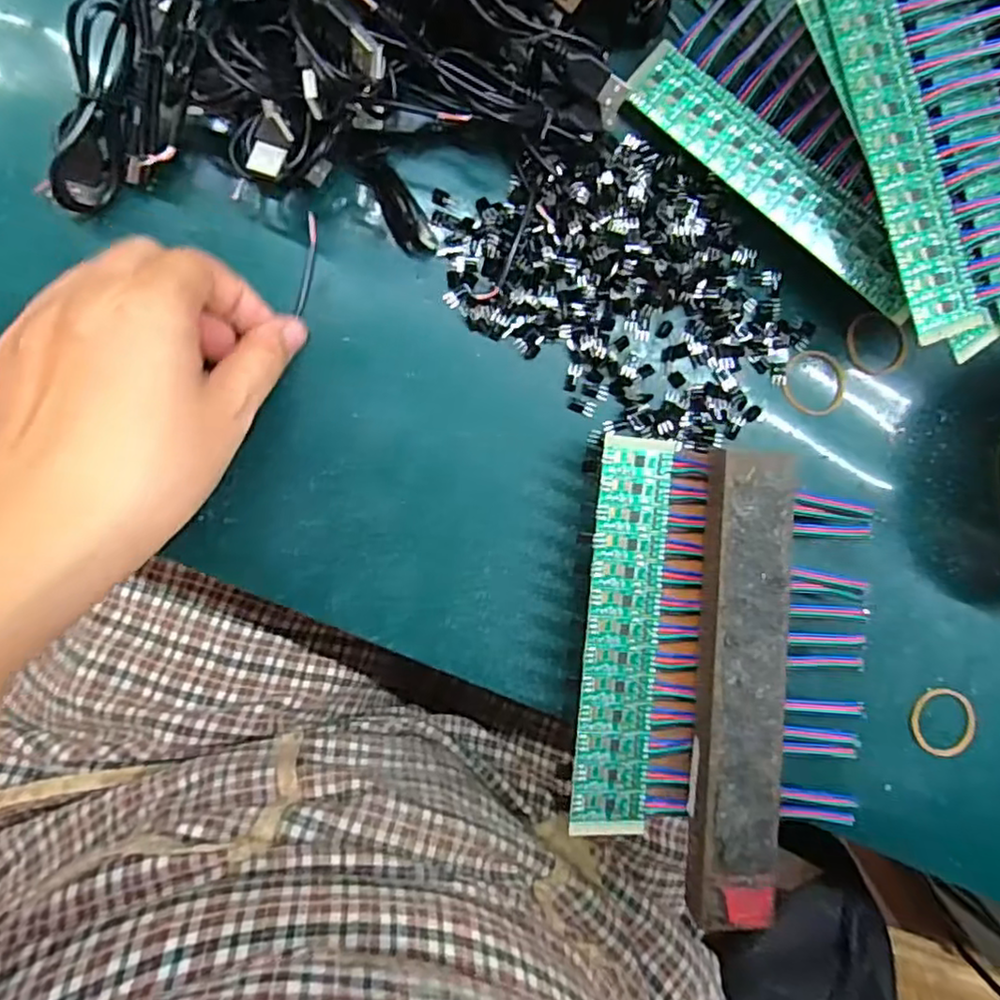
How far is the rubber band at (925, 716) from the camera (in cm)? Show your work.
Edges: (943, 687), (943, 759)
Physical size: about 3.5 cm
Size in the image = 759 - 687 = 72 px
Focal length: about 660 px
Depth = focal length * physical size / size in the image = 660 * 3.5 / 72 = 32.1 cm
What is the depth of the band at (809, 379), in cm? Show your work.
Edges: (813, 350), (813, 416)
Physical size: about 3.2 cm
Size in the image = 416 - 350 = 66 px
Depth = focal length * physical size / size in the image = 660 * 3.2 / 66 = 32.0 cm
